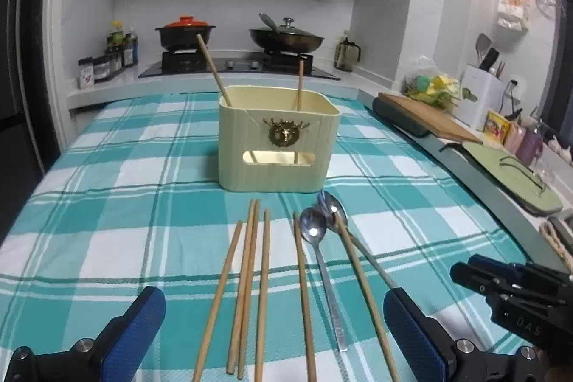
Which side should I shove the black pot at (174, 38) from, left or right, so it slides out of the frame across the more distant side edge?

left

If the hand sits mid-frame, which side of it, left or right, has more room to spare because of the black pot at (174, 38)?

right

